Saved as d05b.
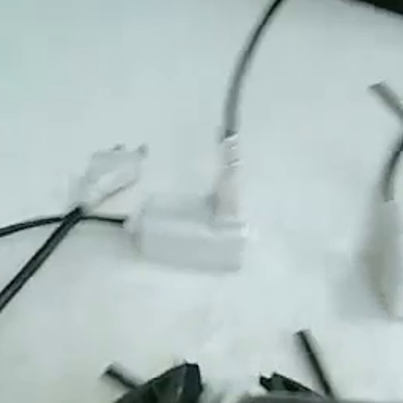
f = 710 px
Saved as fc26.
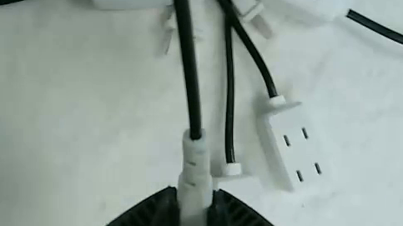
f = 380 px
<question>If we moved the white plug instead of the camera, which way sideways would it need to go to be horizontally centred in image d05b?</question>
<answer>right</answer>
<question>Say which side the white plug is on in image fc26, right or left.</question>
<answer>right</answer>
